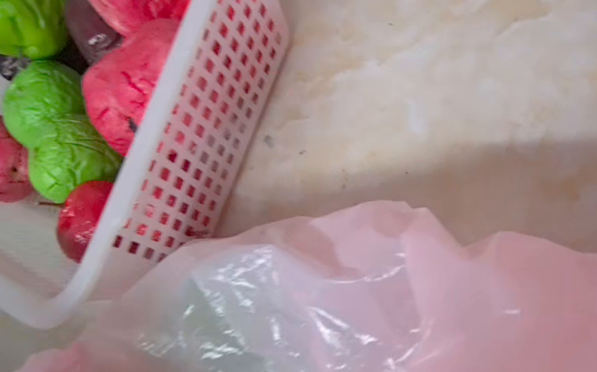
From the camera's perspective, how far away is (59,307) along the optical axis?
0.253m

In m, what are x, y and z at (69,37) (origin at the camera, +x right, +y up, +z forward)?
(-0.179, 0.104, 0.438)

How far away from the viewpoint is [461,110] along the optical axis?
296 mm

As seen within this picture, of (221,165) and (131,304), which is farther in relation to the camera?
(221,165)

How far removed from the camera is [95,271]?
0.253 metres

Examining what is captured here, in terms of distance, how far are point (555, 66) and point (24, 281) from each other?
30.9 centimetres

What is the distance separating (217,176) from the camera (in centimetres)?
33.6

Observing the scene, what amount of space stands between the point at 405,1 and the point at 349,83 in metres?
0.059

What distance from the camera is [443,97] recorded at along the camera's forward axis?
30.5cm

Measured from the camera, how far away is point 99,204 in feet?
1.151

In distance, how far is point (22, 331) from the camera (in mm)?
436

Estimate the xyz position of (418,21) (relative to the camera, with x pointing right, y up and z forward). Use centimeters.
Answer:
(7.5, 9.1, 33.6)

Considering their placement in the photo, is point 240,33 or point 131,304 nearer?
point 131,304

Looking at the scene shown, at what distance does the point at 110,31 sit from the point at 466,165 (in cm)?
27.3

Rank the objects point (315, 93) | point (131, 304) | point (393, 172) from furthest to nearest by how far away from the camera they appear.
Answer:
point (315, 93)
point (393, 172)
point (131, 304)

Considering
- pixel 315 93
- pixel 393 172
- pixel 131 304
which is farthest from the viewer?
pixel 315 93

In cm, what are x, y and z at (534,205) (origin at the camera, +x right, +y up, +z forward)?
(11.7, -1.0, 25.3)

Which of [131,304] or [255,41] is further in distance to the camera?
[255,41]

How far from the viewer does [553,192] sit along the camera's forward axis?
251 millimetres

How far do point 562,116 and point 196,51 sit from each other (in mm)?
187

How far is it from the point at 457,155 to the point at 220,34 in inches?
5.76

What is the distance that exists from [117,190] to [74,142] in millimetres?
141

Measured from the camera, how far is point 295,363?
0.219 meters
